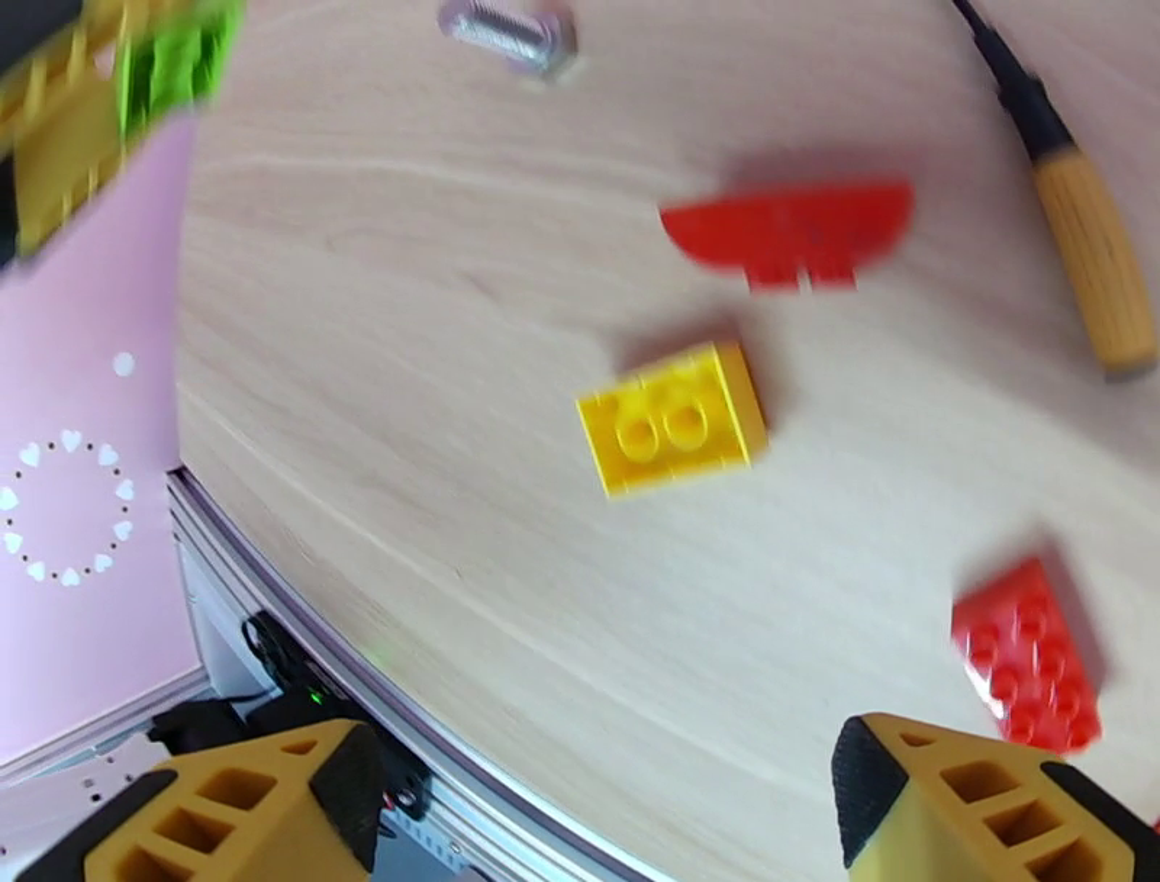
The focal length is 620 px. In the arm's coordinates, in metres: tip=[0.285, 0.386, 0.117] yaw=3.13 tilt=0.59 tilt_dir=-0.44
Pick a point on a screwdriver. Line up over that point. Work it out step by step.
Screwdriver: pixel (1088, 254)
Spot straight below the gripper: (793, 542)
Offset right in the picture ≈ 0.079 m
Offset up in the picture ≈ 0.091 m
Picture right, in the arm's axes = (cos(yaw), sin(yaw)) = (cos(3.13), sin(3.13)) = (-1.000, 0.012)
Picture up, in the arm's axes = (-sin(yaw), cos(yaw)) = (-0.012, -1.000)
Move = offset right * picture right + offset up * picture up = 0.079 * (-1.000, 0.012) + 0.091 * (-0.012, -1.000) = (-0.080, -0.090) m
Goal = tip + move = (0.285, 0.386) + (-0.080, -0.090) = (0.205, 0.296) m
Length of the move = sqrt((-0.080)^2 + (-0.090)^2) = 0.120 m
Already lined up (within 0.02 m)? 0.120 >= 0.02, so no
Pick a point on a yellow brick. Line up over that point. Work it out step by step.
Yellow brick: pixel (674, 421)
Spot straight below the gripper: (793, 542)
Offset right in the picture ≈ -0.031 m
Offset up in the picture ≈ 0.039 m
Picture right, in the arm's axes = (cos(yaw), sin(yaw)) = (cos(3.13), sin(3.13)) = (-1.000, 0.012)
Picture up, in the arm's axes = (-sin(yaw), cos(yaw)) = (-0.012, -1.000)
Move = offset right * picture right + offset up * picture up = -0.031 * (-1.000, 0.012) + 0.039 * (-0.012, -1.000) = (0.031, -0.039) m
Goal = tip + move = (0.285, 0.386) + (0.031, -0.039) = (0.316, 0.347) m
Length of the move = sqrt(0.031^2 + (-0.039)^2) = 0.050 m
Already lined up (within 0.02 m)? 0.050 >= 0.02, so no
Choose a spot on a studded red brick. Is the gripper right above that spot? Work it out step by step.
Studded red brick: pixel (1033, 656)
Spot straight below the gripper: (793, 542)
Offset right in the picture ≈ 0.081 m
Offset up in the picture ≈ -0.015 m
Picture right, in the arm's axes = (cos(yaw), sin(yaw)) = (cos(3.13), sin(3.13)) = (-1.000, 0.012)
Picture up, in the arm's axes = (-sin(yaw), cos(yaw)) = (-0.012, -1.000)
Move = offset right * picture right + offset up * picture up = 0.081 * (-1.000, 0.012) + (-0.015) * (-0.012, -1.000) = (-0.081, 0.016) m
Goal = tip + move = (0.285, 0.386) + (-0.081, 0.016) = (0.204, 0.402) m
Length of the move = sqrt((-0.081)^2 + 0.016^2) = 0.083 m
Lined up (within 0.02 m)? 0.083 >= 0.02, so no
